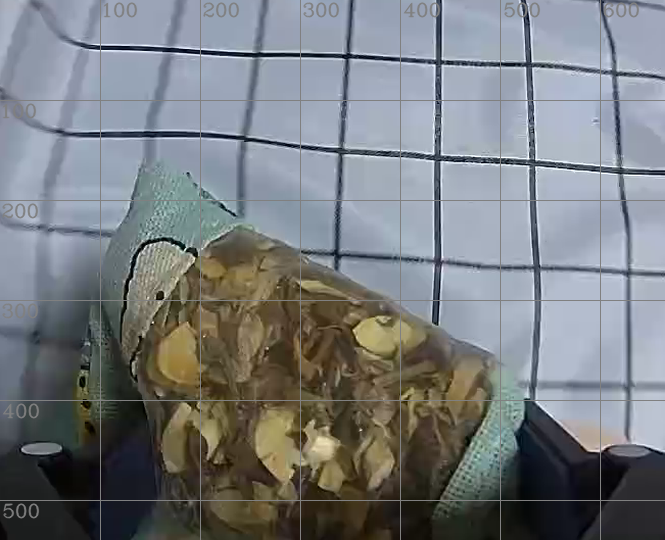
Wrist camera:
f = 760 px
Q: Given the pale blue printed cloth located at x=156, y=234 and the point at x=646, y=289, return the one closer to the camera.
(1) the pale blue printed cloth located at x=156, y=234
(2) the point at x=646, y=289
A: 1
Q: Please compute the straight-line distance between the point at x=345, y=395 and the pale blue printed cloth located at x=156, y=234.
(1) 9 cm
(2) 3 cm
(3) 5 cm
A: 3
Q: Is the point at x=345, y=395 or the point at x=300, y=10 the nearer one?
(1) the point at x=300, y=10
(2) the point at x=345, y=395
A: 2
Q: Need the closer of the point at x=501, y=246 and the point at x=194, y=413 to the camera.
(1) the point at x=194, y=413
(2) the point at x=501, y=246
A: 1
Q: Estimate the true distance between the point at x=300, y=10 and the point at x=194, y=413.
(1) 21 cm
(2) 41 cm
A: 1
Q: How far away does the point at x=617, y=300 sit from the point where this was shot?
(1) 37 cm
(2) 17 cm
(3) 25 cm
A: 3
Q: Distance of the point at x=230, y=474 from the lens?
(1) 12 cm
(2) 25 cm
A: 1
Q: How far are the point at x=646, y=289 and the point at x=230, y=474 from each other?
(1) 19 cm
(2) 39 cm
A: 1
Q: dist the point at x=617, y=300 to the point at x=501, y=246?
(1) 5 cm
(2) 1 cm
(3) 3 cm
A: 1
